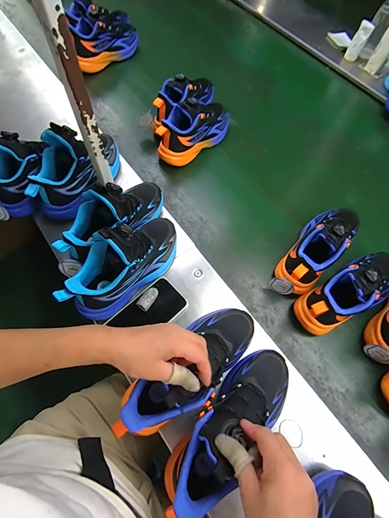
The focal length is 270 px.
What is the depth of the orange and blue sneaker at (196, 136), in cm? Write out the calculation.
Opposite edges: (156, 130), (227, 130)
Physical size across the view ≈ 17.4 cm
Size in pixels = 227 - 156 = 71 px
Depth = focal length * physical size / size in pixels = 270 * 17.4 / 71 = 66.2 cm
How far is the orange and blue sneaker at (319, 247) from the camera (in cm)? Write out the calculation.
Opposite edges: (352, 210), (276, 292)
Physical size across the view ≈ 22.2 cm
Size in pixels = sqrt((352 - 276)^2 + (292 - 210)^2) = 112 px
Depth = focal length * physical size / size in pixels = 270 * 22.2 / 112 = 53.5 cm
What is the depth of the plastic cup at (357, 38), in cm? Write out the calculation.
Opposite edges: (370, 21), (347, 61)
Physical size across the view ≈ 14.6 cm
Size in pixels = sqrt((370 - 347)^2 + (61 - 21)^2) = 46 px
Depth = focal length * physical size / size in pixels = 270 * 14.6 / 46 = 85.7 cm
